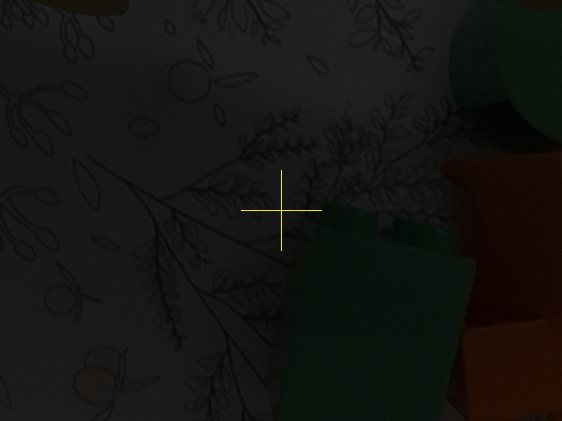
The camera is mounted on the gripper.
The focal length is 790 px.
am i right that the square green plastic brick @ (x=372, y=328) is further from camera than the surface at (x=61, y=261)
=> No.
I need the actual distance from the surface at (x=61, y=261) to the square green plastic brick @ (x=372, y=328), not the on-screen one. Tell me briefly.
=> Looks like 7.1 cm.
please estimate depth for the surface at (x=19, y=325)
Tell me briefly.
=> 17.2 cm from the camera.
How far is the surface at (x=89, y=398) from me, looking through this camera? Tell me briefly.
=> Maybe 17.4 cm.
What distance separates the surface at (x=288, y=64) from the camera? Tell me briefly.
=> Around 17.3 cm.
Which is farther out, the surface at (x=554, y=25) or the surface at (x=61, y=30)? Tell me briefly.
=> The surface at (x=61, y=30) is further.
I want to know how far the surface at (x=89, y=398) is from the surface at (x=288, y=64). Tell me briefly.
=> Best guess: 8.5 cm.
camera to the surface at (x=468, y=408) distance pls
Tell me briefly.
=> I'd say 14.8 cm.
